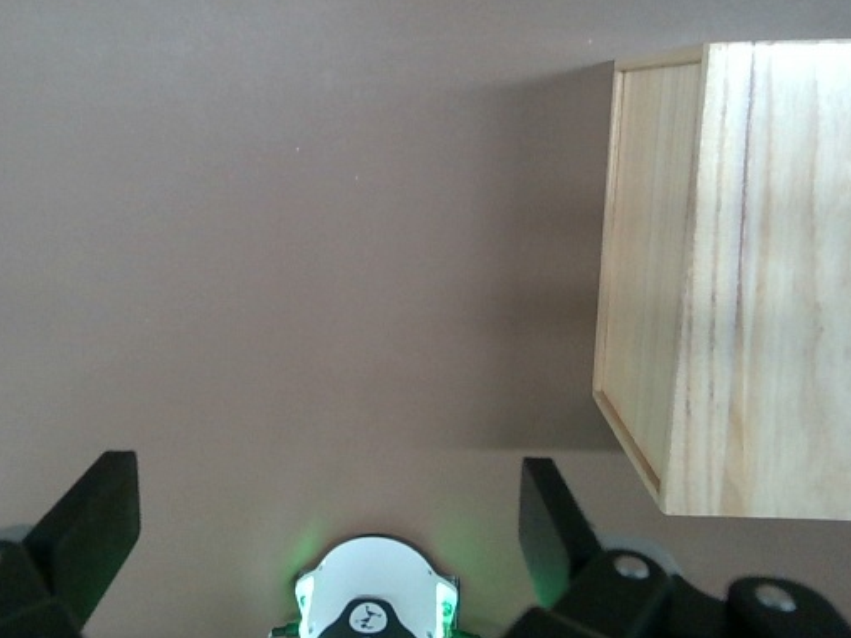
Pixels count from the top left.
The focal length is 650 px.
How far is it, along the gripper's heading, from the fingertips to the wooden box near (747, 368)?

29.2 cm.

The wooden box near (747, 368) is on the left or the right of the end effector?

Right.

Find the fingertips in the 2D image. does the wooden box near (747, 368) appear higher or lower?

Higher.

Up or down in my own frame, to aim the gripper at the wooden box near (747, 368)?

Down.

